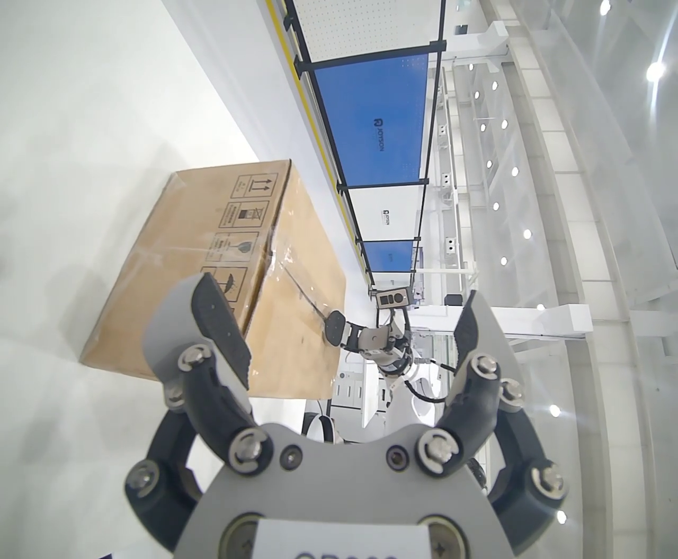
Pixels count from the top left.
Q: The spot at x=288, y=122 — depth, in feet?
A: Approximately 6.4 feet
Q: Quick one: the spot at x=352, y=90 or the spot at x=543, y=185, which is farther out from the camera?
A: The spot at x=543, y=185
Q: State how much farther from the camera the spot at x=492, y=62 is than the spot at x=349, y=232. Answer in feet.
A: Approximately 5.1 feet
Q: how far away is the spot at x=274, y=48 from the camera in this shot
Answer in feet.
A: Approximately 5.5 feet
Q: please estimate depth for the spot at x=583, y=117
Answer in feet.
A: Approximately 14.5 feet
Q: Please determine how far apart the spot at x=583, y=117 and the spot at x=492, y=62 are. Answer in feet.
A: Approximately 8.3 feet
